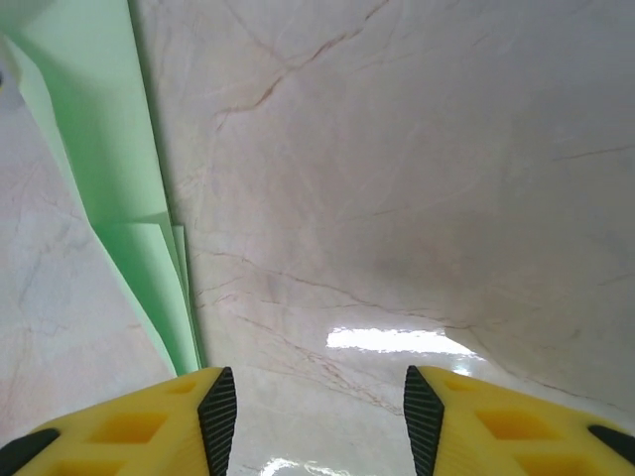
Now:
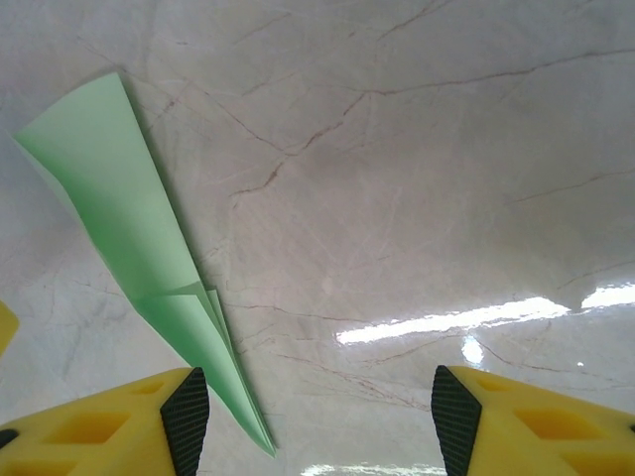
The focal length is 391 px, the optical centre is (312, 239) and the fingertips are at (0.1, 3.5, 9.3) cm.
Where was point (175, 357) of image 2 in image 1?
[131, 299]
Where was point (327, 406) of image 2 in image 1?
[283, 386]
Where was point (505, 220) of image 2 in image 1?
[548, 182]
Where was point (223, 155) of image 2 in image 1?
[216, 61]
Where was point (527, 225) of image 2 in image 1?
[577, 193]
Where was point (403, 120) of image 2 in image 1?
[439, 32]
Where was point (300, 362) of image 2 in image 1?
[260, 329]
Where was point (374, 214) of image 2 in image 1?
[379, 155]
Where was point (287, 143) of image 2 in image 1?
[291, 52]
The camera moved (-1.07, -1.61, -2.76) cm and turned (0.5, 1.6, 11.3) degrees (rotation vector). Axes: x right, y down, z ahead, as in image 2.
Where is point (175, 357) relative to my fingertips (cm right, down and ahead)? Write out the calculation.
Match in image 1: (131, 299)
Lens distortion: small
Corrected for the turn = (131, 299) rotated by (-0.5, -1.6, -11.3) degrees = (133, 339)
Disparity in x = 133 - 175 = -42 px
Pixels from centre = 133 - 312 = -179 px
Depth = (focal length * move right - pixels from centre * move ahead) / disparity = (391 * (-1.07) - (-179) * (-2.76)) / (-42) = (-418.37 - 494.04) / (-42) = -912.41 / (-42) = 21.7 cm
Right of the camera = (x - centre x) * depth / focal length = (175 - 312) * 21.7 / 391 = -7.6 cm
Down from the camera = (y - centre y) * depth / focal length = (357 - 239) * 21.7 / 391 = 6.5 cm
Offset = (right, down, depth) - fingertips = (-7.6, 6.5, 21.7) - (0.1, 3.5, 9.3) = (-7.7, 3.0, 12.4) cm
Between the fingers? no
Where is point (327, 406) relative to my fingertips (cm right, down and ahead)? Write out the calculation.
Match in image 1: (283, 386)
Lens distortion: small
Corrected for the turn = (283, 386) rotated by (-0.5, -1.6, -11.3) degrees = (302, 394)
Disparity in x = 302 - 327 = -25 px
Pixels from centre = 302 - 312 = -10 px
Depth = (focal length * move right - pixels from centre * move ahead) / disparity = (391 * (-1.07) - (-10) * (-2.76)) / (-25) = (-418.37 - 27.6) / (-25) = -445.97 / (-25) = 17.8 cm
Right of the camera = (x - centre x) * depth / focal length = (327 - 312) * 17.8 / 391 = 0.7 cm
Down from the camera = (y - centre y) * depth / focal length = (406 - 239) * 17.8 / 391 = 7.6 cm
Offset = (right, down, depth) - fingertips = (0.7, 7.6, 17.8) - (0.1, 3.5, 9.3) = (0.6, 4.1, 8.5) cm
Between the fingers? no
